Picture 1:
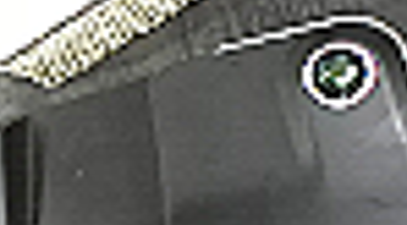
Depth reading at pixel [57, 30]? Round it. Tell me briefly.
64 centimetres or so.
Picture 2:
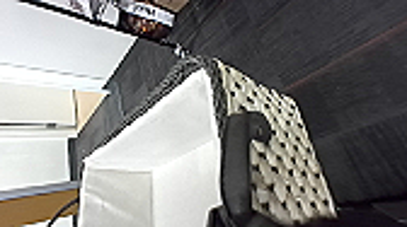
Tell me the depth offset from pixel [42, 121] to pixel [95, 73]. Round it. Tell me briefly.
-95 centimetres, approximately.
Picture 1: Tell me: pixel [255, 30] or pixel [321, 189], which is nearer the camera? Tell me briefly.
That's pixel [321, 189].
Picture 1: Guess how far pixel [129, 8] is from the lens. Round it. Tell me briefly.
68 centimetres, roughly.
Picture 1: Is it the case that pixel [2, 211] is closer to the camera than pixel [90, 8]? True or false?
True.
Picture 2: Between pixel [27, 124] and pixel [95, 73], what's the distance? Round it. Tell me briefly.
It comes to 164 centimetres.
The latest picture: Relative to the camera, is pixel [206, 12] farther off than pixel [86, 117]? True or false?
False.
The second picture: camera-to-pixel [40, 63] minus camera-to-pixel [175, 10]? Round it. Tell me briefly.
By about 57 centimetres.
